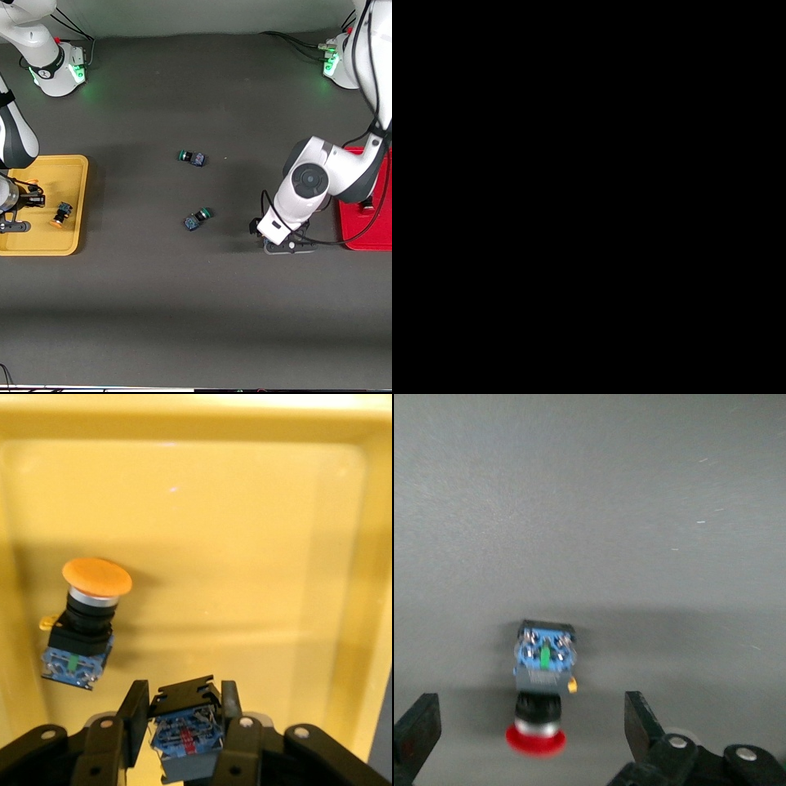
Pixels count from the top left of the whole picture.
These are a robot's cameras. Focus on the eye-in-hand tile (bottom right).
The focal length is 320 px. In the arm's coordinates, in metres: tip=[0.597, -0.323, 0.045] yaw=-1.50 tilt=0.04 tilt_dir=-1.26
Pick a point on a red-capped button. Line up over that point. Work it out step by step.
Red-capped button: at (542, 689)
Going straight down, the gripper lands at: (534, 693)
Gap right in the image ≈ 0.004 m
Gap up in the image ≈ 0.003 m
Image right, in the arm's axes = (cos(yaw), sin(yaw)) = (cos(-1.50), sin(-1.50)) = (0.071, -0.997)
Image up, in the arm's axes = (-sin(yaw), cos(yaw)) = (0.997, 0.071)
Move = gap right × image right + gap up × image up = 0.004 × (0.071, -0.997) + 0.003 × (0.997, 0.071) = (0.003, -0.004) m
Goal = tip + move = (0.597, -0.323) + (0.003, -0.004) = (0.600, -0.327) m
Distance to move = √(0.003² + (-0.004)²) = 0.005 m
Already lined up (within 0.02 m)? 0.005 < 0.02, so yes
